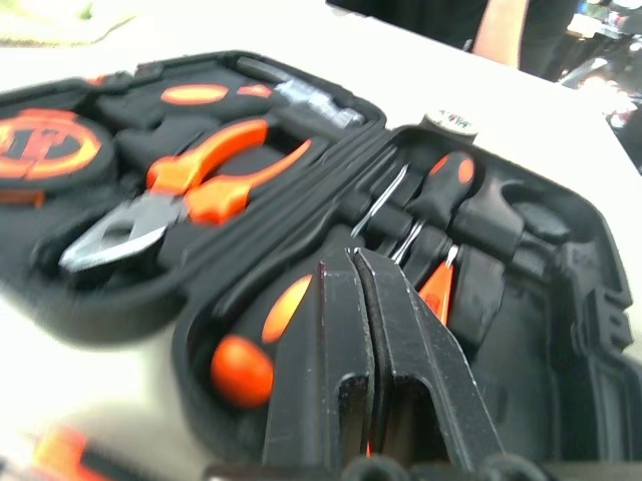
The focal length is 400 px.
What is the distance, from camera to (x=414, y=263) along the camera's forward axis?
0.18 metres

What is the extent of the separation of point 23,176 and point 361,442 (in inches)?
6.20

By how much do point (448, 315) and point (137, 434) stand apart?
0.12m

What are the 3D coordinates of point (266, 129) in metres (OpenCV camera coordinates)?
(-0.032, -0.066, 0.231)

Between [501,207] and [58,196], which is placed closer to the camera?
[58,196]

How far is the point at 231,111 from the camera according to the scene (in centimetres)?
23.3

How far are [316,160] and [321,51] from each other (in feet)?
1.04

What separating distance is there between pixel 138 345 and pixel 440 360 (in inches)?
4.47

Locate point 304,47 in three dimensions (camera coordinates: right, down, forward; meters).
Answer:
(-0.020, -0.230, 0.465)

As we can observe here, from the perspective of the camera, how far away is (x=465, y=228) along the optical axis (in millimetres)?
208

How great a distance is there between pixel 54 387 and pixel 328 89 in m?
0.24

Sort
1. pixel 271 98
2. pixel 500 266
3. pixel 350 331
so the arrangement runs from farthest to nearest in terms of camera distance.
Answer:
pixel 271 98 → pixel 500 266 → pixel 350 331

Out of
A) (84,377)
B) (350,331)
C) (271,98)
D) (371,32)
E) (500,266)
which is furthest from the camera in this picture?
(371,32)

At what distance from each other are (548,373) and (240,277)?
0.438 feet

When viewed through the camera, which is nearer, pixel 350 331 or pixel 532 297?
pixel 350 331

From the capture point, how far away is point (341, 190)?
0.653 feet

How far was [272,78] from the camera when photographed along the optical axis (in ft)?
0.95

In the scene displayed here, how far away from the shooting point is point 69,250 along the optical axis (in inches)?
5.18

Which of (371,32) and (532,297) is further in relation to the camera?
(371,32)

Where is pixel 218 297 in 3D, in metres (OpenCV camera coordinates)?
(-0.034, 0.018, 0.129)

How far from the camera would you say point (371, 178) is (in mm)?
221

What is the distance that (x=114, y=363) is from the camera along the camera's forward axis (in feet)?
0.43

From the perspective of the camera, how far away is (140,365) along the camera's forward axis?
13.3cm
